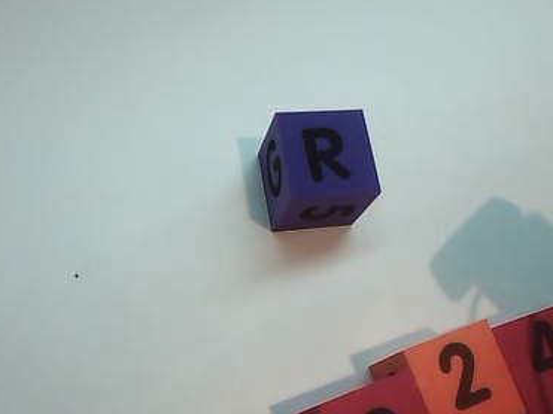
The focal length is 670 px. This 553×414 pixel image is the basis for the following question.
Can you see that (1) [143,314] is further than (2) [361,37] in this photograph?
No

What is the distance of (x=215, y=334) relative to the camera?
0.36 metres

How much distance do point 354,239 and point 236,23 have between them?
157 mm

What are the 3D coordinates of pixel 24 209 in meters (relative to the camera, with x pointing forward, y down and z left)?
(0.362, 0.001, 0.130)

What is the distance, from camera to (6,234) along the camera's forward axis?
1.166ft

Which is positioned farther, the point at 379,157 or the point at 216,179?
the point at 379,157

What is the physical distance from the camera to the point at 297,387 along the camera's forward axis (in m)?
0.36

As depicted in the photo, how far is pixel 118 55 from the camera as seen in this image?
0.41 meters

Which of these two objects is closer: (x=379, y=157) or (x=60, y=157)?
(x=60, y=157)

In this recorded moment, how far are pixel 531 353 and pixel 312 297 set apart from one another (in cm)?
12.0

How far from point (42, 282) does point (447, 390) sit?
209 mm

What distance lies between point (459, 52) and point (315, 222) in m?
0.18

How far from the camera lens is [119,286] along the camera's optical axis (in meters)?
0.36

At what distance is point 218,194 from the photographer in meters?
0.39

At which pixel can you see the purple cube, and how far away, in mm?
(318, 169), 351 mm

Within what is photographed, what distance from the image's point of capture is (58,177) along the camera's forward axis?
1.222ft

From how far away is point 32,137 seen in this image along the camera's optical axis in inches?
14.87

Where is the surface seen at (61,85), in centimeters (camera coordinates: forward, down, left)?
(39.2, -6.8, 11.9)
